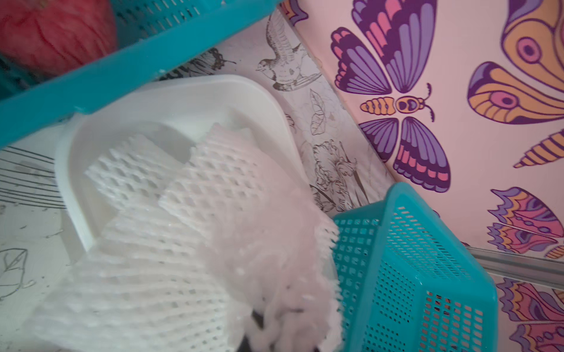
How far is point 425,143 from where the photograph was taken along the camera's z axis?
347 millimetres

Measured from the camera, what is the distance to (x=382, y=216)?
0.199m

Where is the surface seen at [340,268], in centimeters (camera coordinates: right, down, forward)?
(6.3, 9.4, 22.1)

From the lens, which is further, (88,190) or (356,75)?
(356,75)

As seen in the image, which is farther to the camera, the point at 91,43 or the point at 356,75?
the point at 356,75

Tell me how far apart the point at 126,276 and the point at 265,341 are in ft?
0.270

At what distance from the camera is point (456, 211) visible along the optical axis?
1.371 ft

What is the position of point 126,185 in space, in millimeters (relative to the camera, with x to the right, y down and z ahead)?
(-100, 6, 125)

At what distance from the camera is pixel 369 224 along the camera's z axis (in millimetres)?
222

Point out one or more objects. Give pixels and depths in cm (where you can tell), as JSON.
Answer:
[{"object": "white foam net", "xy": [283, 275]}, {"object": "white tub", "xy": [181, 90], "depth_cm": 14.7}]

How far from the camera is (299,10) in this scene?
29.7cm

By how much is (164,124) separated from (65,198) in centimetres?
9.1

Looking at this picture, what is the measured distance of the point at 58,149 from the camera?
10.6cm

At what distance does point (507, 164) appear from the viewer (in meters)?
0.306

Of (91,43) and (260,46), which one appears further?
(260,46)

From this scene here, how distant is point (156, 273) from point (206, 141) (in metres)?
0.078

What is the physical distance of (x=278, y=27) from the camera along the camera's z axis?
0.278 m

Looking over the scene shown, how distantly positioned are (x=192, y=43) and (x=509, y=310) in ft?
2.099
